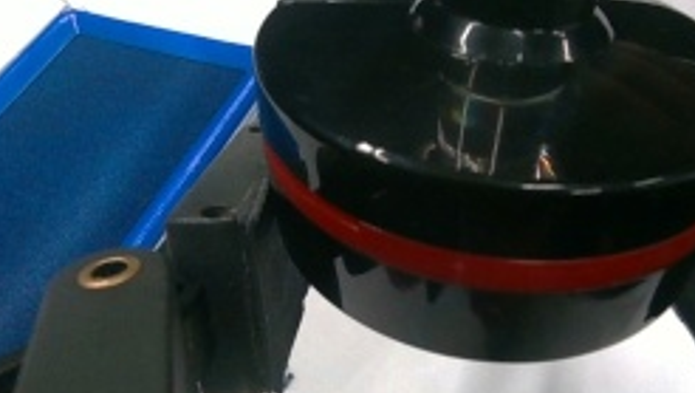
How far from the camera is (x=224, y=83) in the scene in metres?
0.189

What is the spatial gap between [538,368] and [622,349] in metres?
0.020

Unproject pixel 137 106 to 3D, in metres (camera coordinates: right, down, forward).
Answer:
(-0.061, -0.027, 0.192)

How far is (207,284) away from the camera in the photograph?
3.16 inches

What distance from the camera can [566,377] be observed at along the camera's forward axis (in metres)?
0.132

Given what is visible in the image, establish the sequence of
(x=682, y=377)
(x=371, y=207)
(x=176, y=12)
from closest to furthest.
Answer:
(x=371, y=207)
(x=682, y=377)
(x=176, y=12)

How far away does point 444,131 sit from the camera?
0.211 ft

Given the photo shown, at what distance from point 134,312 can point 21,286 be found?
109 millimetres

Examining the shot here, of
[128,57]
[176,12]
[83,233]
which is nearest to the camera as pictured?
[83,233]

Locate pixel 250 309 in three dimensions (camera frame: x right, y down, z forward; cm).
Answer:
(-1.2, 1.4, 8.1)

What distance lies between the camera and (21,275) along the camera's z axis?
0.165 m

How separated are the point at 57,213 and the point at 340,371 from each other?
8.7 cm

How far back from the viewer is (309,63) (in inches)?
2.95

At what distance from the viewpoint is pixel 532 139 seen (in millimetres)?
63

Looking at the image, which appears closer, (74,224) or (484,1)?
(484,1)

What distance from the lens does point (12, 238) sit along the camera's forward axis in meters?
0.173

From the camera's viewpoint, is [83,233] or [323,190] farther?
[83,233]

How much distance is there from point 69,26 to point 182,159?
0.075 meters

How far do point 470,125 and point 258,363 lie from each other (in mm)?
43

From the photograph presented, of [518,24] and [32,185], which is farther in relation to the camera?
[32,185]

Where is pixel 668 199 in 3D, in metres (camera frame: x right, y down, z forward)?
(0.033, 0.000, 0.059)

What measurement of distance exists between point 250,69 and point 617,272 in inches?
5.74

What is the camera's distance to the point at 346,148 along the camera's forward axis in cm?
6.4
